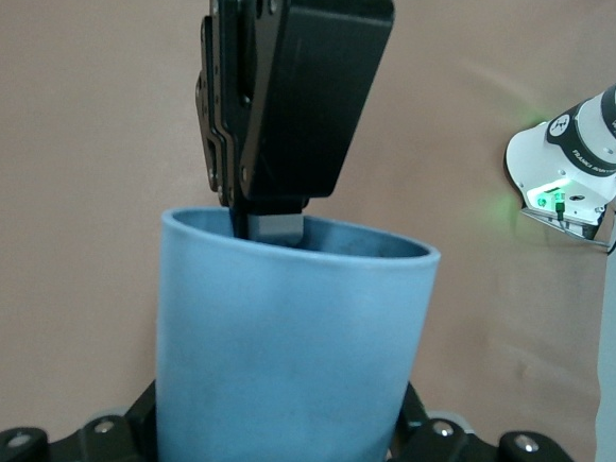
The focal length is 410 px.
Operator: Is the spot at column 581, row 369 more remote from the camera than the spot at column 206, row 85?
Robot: yep
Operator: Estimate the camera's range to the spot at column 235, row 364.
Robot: It's roughly 93 mm from the lens.
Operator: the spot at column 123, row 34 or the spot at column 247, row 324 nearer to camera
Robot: The spot at column 247, row 324, I think.
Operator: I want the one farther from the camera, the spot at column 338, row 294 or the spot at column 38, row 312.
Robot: The spot at column 38, row 312 is the farther one.
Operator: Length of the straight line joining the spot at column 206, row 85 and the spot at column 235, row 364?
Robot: Best guess: 94 mm.
